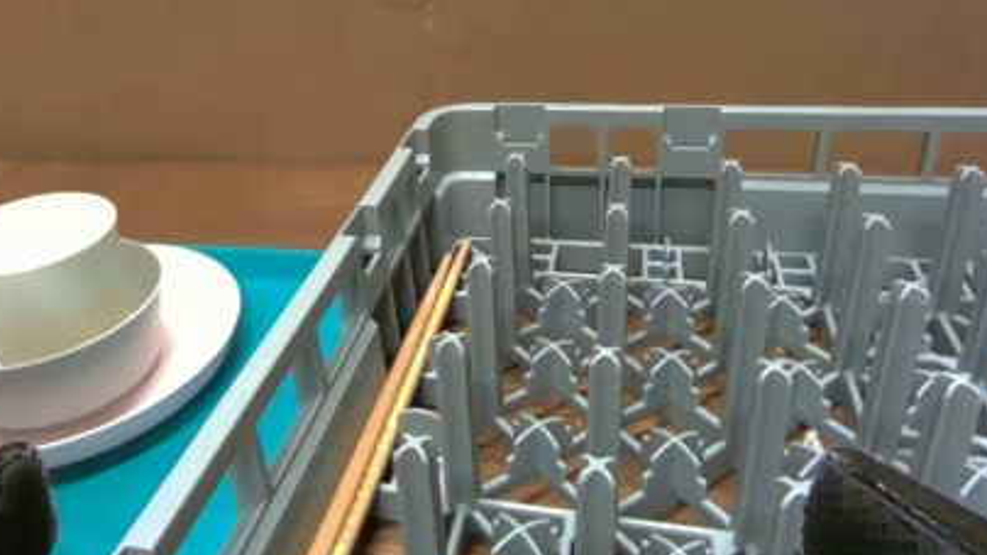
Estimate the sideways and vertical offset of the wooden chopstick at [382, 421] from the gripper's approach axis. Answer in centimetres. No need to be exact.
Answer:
2 cm left / 16 cm down
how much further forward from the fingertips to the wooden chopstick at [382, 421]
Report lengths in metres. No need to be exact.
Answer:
about 0.20 m
